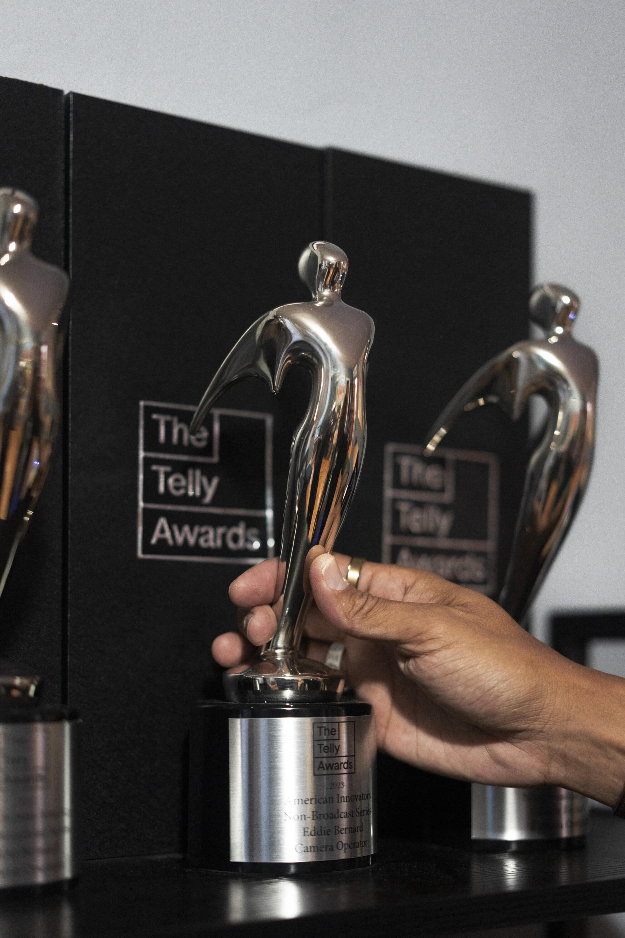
the trophy base at pixel [281, 787] observed depth (inches) ... 29.3
viewer distance to the silver trophy statuette at pixel [539, 522] (inches) ... 36.2
camera-to-point at [290, 93] distance (inches) ... 40.1
the point at [201, 23] camera depth (inches) ... 38.6
